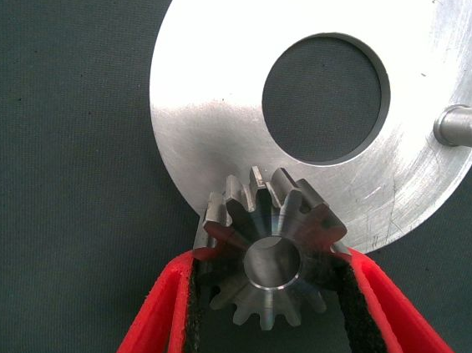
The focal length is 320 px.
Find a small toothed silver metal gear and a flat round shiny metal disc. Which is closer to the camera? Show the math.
Small toothed silver metal gear: at (270, 248), depth ≈ 9.1 cm
Flat round shiny metal disc: at (218, 119), depth ≈ 12.0 cm
Comparison: 9.1 < 12.0
Answer: small toothed silver metal gear
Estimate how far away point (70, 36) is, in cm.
11.6
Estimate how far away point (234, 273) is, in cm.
8.5
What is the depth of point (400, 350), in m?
0.06
